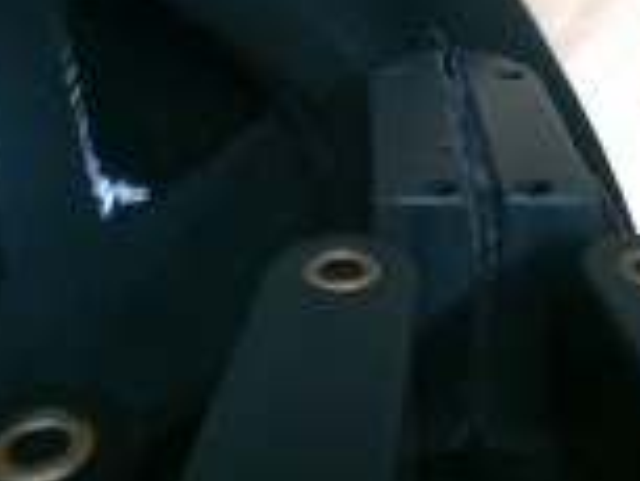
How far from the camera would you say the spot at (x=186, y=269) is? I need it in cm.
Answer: around 10.0 cm
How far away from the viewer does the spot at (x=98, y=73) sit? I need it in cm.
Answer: around 10.2 cm
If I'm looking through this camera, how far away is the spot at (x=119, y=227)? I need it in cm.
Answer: around 9.9 cm
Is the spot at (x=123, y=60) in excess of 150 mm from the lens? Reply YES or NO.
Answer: NO
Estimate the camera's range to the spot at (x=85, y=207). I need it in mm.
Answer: around 99 mm
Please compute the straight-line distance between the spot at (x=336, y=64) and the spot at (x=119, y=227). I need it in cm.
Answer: around 3.1 cm
